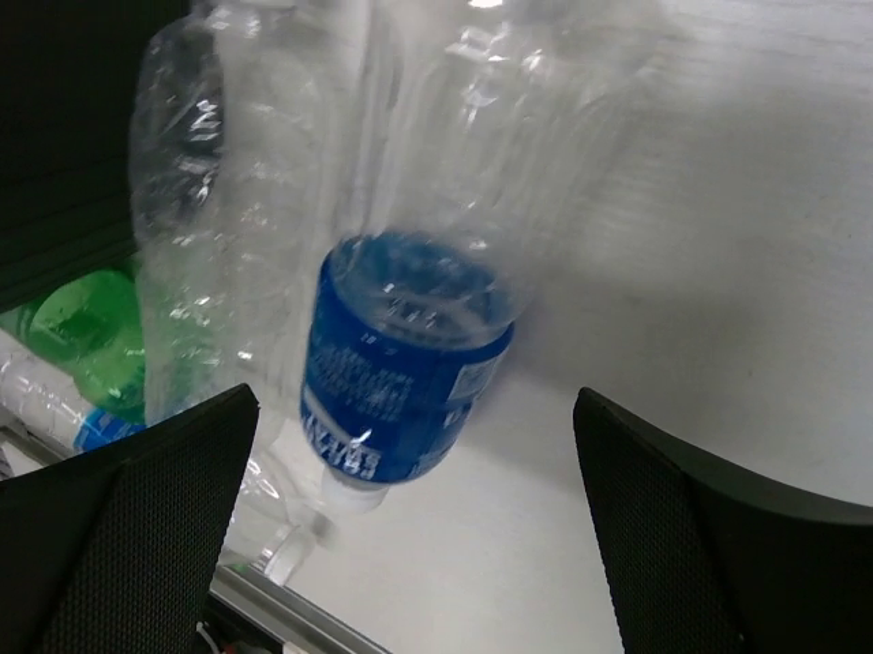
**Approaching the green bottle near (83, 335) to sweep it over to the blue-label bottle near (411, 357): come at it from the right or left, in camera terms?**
Left.

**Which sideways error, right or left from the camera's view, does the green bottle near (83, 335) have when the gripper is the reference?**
Left.

